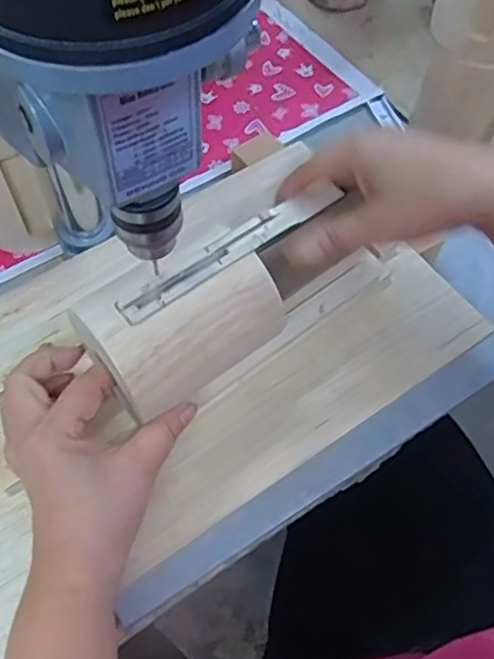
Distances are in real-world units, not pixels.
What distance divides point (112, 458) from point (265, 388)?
11.7 cm

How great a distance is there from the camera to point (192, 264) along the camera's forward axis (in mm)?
355

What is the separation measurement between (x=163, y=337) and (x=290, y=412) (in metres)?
0.109

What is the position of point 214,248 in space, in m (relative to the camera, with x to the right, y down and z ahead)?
(-0.018, -0.045, 0.359)

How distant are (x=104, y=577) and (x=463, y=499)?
15.16 inches

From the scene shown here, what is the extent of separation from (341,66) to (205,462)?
412 mm

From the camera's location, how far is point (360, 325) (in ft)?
1.416

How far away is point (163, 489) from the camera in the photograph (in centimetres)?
38.6

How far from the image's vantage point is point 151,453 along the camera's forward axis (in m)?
0.337

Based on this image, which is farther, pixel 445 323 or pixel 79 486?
pixel 445 323

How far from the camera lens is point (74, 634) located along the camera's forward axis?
0.964ft

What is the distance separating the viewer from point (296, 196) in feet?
1.253

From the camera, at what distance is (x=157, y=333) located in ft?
1.098

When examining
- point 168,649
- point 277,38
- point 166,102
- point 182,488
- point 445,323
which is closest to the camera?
point 166,102

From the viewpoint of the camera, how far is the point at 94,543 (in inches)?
12.18

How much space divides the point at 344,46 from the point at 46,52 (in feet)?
1.706

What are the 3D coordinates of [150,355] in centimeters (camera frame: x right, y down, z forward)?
(-5.0, 1.3, 33.4)

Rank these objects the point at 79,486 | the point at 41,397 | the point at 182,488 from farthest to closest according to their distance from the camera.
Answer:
the point at 182,488 > the point at 41,397 > the point at 79,486

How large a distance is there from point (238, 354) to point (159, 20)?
0.221m

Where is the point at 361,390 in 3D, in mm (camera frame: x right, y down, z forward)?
(72, 38, 418)

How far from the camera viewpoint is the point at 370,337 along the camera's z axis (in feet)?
1.415

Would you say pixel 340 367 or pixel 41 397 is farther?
pixel 340 367

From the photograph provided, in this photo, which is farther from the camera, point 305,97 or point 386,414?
point 305,97
